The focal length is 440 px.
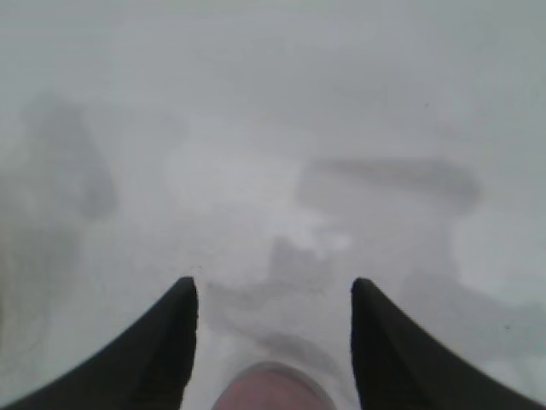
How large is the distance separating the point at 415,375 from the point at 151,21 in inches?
9.47

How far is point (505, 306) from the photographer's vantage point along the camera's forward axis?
0.648ft

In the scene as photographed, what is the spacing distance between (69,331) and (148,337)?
18.9 centimetres

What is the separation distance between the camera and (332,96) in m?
0.225

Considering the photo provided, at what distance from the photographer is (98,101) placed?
0.256 m

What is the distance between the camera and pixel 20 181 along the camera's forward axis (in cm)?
26.3

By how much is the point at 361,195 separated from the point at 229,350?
0.339ft

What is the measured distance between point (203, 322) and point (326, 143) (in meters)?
0.112

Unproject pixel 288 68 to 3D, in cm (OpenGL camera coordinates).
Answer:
(0.7, 6.7, -23.1)

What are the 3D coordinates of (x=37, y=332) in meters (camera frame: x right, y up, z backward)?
(-0.135, -0.078, -0.251)

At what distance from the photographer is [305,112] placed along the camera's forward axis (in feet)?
0.745

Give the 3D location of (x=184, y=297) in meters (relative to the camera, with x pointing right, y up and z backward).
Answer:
(-0.022, -0.025, -0.106)

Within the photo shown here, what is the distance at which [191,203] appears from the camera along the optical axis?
23.7 cm

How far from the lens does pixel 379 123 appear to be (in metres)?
0.218

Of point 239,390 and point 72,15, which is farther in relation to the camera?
point 72,15

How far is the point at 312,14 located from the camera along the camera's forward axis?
23.1 cm

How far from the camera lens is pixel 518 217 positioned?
0.200m

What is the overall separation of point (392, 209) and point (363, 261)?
29mm

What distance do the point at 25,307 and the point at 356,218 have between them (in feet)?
0.643
